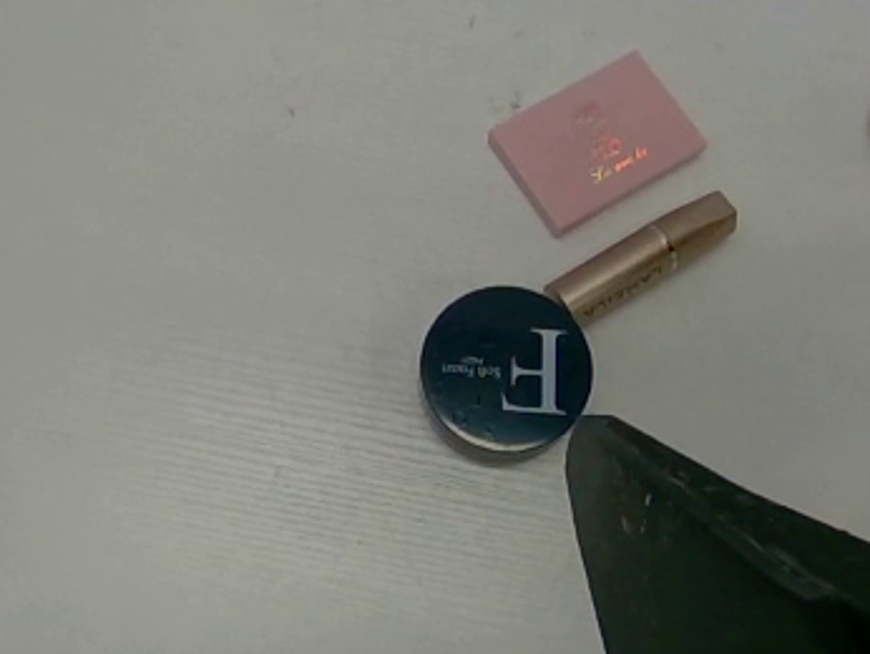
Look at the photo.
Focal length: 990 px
Q1. The pink palette near (602, 139) within 50 centimetres of the fingers' ends? (Y/N)
A1. Y

